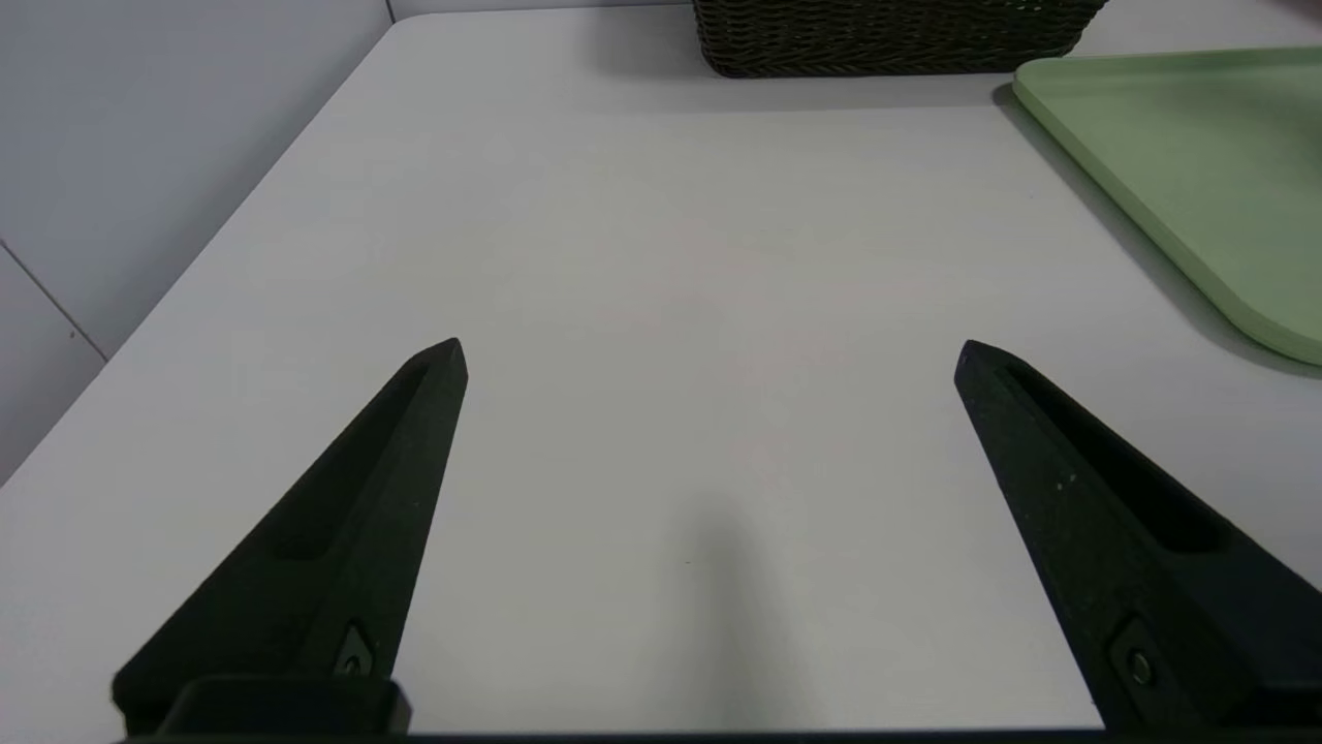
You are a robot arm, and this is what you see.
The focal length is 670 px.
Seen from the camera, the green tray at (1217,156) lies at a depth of 340 millimetres.
